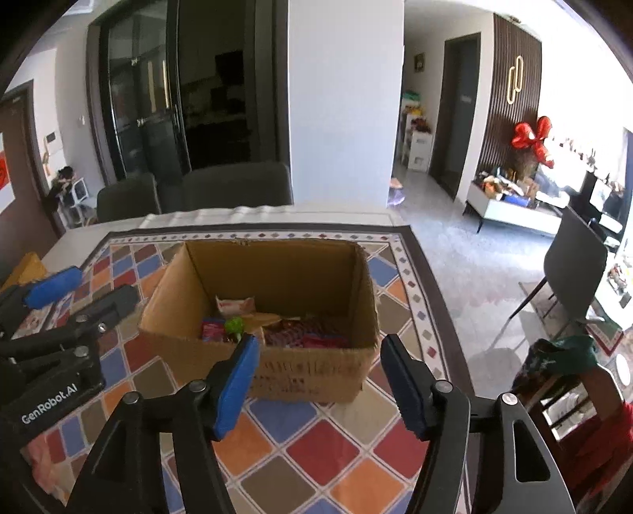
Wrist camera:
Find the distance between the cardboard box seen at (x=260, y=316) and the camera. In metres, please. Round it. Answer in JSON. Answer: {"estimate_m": 0.34}
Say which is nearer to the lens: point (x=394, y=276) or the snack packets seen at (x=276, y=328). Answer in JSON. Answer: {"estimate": "snack packets seen at (x=276, y=328)"}
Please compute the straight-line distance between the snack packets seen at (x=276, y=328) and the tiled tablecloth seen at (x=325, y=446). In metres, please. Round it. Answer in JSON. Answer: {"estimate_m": 0.18}
